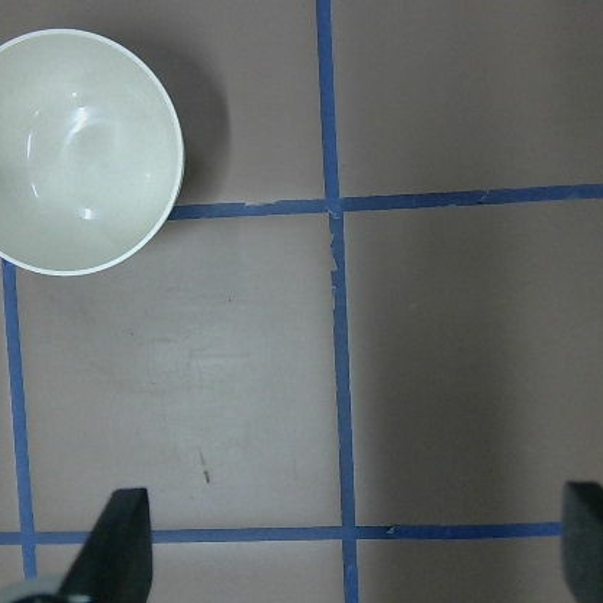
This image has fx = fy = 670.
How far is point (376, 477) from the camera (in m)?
0.485
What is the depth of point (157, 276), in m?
0.483
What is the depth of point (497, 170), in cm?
46.2
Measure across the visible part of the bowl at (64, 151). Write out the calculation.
Real span ≈ 15.3 cm
Edge pixels: (64, 29), (64, 276)
Span in the image = 276 - 29 = 247 px
